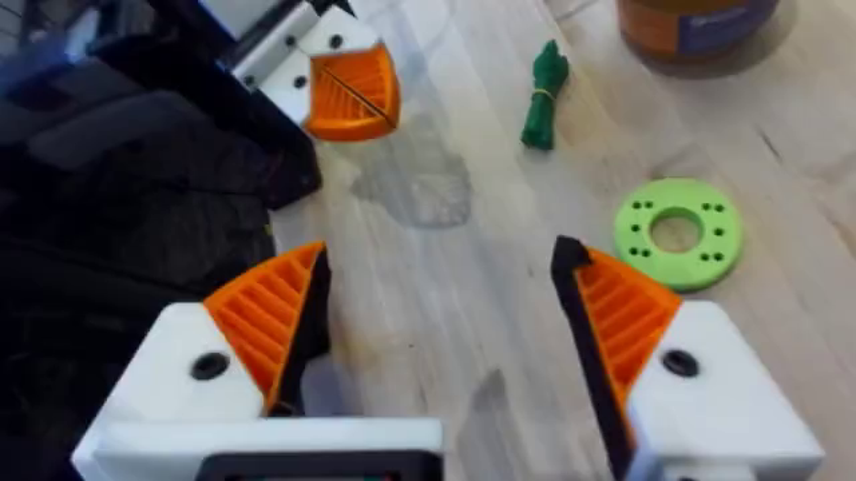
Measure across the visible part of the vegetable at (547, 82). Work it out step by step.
Real size ≈ 10.0 cm
Opposite edges: (534, 147), (556, 42)
Size in the image = √((556 - 534)² + (147 - 42)²) = 107 px
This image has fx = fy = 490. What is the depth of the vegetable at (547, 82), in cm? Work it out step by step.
Depth = focal length × real size / size in the image = 490 × 10.0 / 107 = 45.8 cm
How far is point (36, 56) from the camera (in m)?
0.43
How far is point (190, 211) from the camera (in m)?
1.81
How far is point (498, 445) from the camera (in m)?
0.38
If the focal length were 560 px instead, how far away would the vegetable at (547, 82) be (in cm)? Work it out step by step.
Depth = focal length × real size / size in the image = 560 × 10.0 / 107 = 52.3 cm
